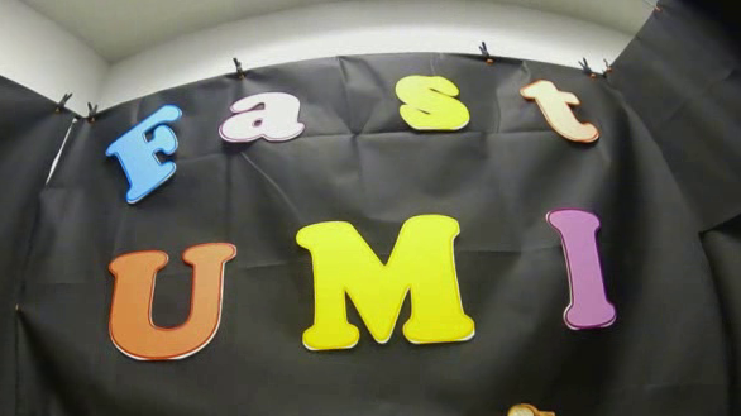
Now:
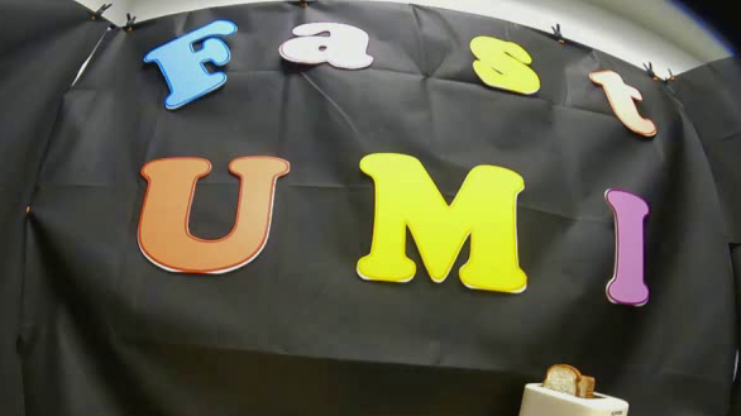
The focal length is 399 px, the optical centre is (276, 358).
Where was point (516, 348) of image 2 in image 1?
[472, 395]
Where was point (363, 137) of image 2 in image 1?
[298, 210]
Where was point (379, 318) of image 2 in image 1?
[330, 385]
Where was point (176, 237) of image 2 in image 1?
[141, 327]
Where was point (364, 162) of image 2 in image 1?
[300, 235]
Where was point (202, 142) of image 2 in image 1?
[159, 234]
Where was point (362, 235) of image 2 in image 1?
[305, 308]
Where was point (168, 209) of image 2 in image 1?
[134, 302]
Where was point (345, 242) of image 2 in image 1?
[291, 316]
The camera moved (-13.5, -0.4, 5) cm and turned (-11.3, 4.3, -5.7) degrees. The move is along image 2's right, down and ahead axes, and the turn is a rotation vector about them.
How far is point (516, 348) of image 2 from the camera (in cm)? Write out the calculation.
Match in image 1: (472, 395)
Lens distortion: too large to triangulate
Depth ≈ 64.2 cm
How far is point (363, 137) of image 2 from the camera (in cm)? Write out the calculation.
Match in image 1: (298, 210)
Lens distortion: too large to triangulate
Depth ≈ 64.5 cm
